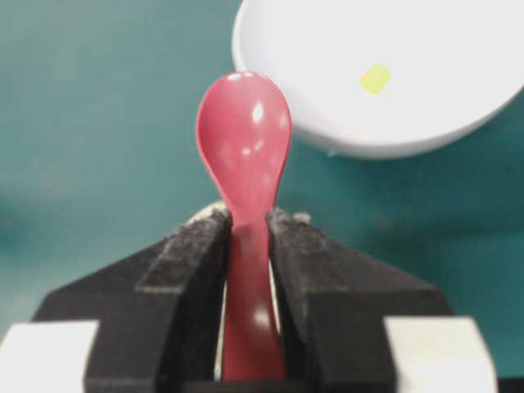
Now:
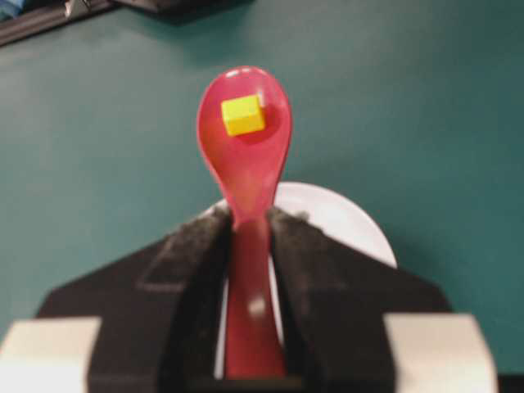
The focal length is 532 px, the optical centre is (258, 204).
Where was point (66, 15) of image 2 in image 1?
out of view
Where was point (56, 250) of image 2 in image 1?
[110, 18]
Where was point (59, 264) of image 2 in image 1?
[111, 31]
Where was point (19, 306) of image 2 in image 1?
[63, 68]
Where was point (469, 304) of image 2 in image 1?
out of view
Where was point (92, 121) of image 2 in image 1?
out of view
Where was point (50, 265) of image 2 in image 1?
[101, 31]
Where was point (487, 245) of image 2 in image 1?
out of view
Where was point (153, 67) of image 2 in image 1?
out of view
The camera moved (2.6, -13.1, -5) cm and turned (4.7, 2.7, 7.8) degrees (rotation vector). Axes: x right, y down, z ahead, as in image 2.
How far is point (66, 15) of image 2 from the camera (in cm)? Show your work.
Same point in image 1: out of view, so can't triangulate
Estimated depth ~ 61.1 cm
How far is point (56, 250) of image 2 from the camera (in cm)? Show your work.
Same point in image 1: (110, 18)
Lens distortion: small
Without the rotation = (110, 18) rotated by (-4.7, -2.7, -7.8) degrees = (66, 86)
Disparity in y = 86 - 250 = -164 px
Pixels from centre = 86 - 204 = -118 px
Depth = (focal length * move down - pixels from centre * move ahead) / disparity = (532 * (-13.1) - (-118) * (-5)) / (-164) = (-6969.2 - 590) / (-164) = -7559.2 / (-164) = 46.1 cm
